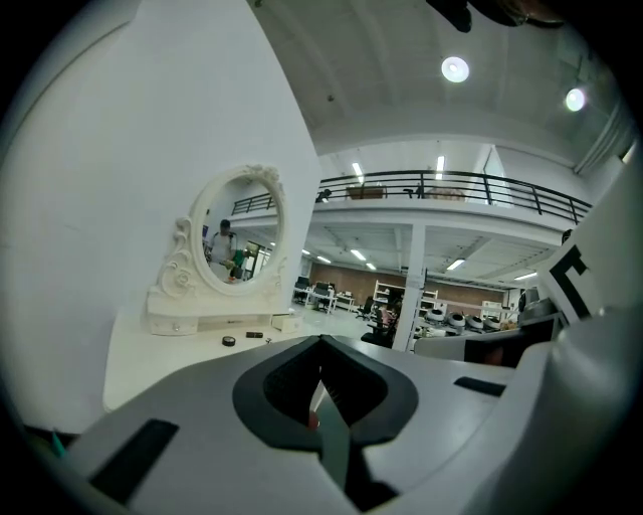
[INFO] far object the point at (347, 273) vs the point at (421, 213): point at (347, 273)
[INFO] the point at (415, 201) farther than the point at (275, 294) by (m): 1.47
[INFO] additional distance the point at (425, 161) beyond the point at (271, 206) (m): 2.73
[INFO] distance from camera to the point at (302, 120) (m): 0.96
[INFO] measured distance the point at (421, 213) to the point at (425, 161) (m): 2.90
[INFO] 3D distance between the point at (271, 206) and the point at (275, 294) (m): 0.56
